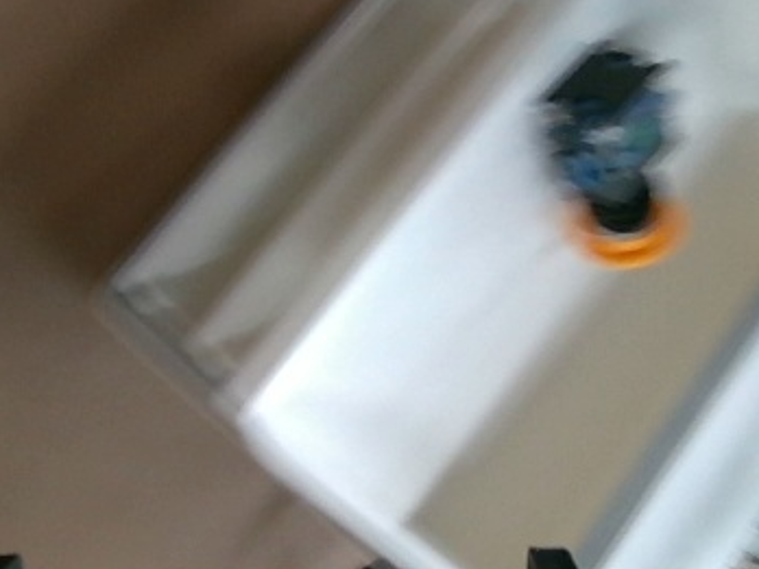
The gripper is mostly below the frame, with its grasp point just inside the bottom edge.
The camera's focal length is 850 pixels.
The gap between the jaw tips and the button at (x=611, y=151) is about 26.3 cm.
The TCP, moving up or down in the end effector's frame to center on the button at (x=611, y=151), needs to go 8.6 cm up.
